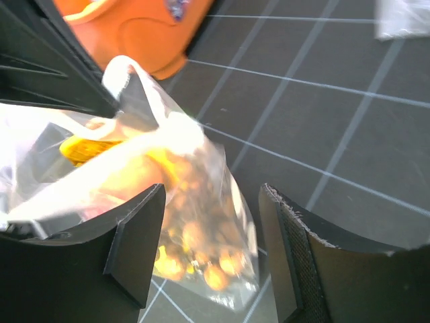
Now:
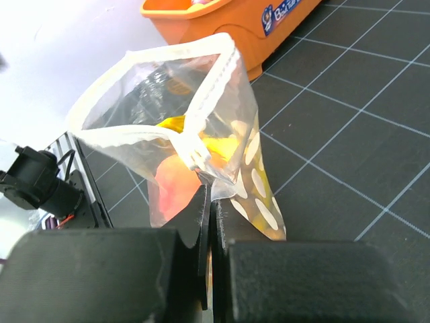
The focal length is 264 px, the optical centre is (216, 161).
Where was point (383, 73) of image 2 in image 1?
[299, 35]
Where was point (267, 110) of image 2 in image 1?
[198, 99]
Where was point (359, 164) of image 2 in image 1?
[294, 134]
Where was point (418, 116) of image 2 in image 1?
[337, 73]
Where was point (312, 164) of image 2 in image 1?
[253, 145]
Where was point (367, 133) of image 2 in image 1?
[296, 100]
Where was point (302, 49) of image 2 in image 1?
[219, 27]
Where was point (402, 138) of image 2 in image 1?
[327, 98]
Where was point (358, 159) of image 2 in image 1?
[292, 129]
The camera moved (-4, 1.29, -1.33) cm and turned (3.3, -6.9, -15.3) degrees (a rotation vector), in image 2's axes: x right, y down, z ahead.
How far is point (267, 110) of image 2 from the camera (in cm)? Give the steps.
In image 1: (198, 99)
Lens distortion: small
Without the rotation = (198, 99) rotated by (-3.3, 6.9, 15.3) degrees = (244, 116)
Disparity in x = 244 - 267 = -23 px
Pixels from centre = 244 - 216 = 28 px
Depth = (focal length * move right - pixels from centre * move ahead) / disparity = (264 * (-4) - 28 * (-1.33)) / (-23) = (-1056 - (-37.24)) / (-23) = -1018.76 / (-23) = 44.3 cm
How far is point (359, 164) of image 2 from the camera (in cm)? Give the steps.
In image 1: (294, 134)
Lens distortion: small
Without the rotation = (294, 134) rotated by (-3.3, 6.9, 15.3) degrees = (332, 175)
Disparity in x = 332 - 359 = -27 px
Pixels from centre = 332 - 216 = 116 px
Depth = (focal length * move right - pixels from centre * move ahead) / disparity = (264 * (-4) - 116 * (-1.33)) / (-27) = (-1056 - (-154.28)) / (-27) = -901.72 / (-27) = 33.4 cm
